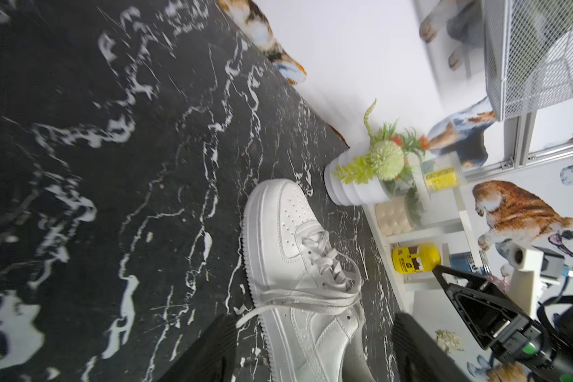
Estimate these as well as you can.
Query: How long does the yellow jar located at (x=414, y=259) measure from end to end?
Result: approximately 5.0 in
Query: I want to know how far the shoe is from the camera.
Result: approximately 10.0 in
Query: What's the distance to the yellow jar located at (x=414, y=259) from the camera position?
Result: approximately 25.6 in
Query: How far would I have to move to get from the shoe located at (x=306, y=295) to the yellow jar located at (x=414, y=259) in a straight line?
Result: approximately 19.5 in
